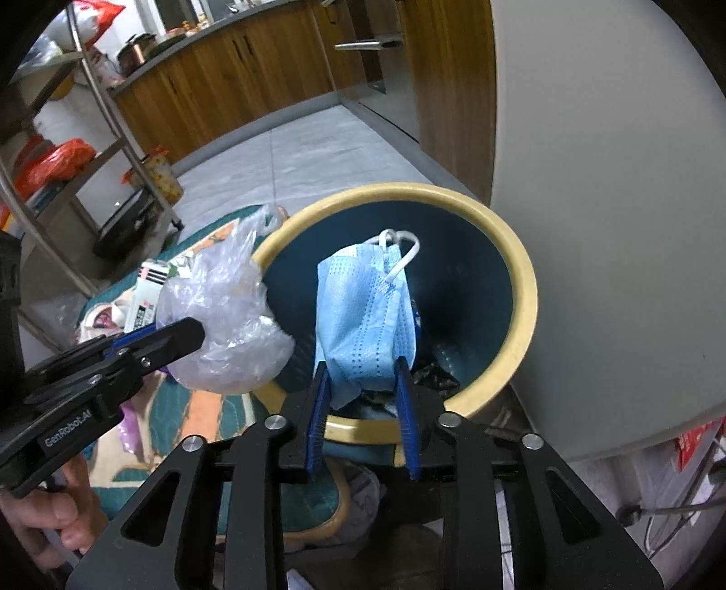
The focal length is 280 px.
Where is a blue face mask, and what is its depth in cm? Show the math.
Pixel: (364, 326)
Opposite edges: (316, 318), (414, 320)
Span in pixels = √((414 - 316)² + (320 - 318)²) = 98 px
Physical span ≈ 4.6 cm
Depth = focal length · physical span / span in pixels = 280 · 4.6 / 98 = 13.1 cm
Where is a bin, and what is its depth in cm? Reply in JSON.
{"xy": [472, 285], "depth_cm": 28.8}
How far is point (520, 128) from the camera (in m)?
0.17
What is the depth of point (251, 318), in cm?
14.2
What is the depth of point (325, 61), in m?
1.12
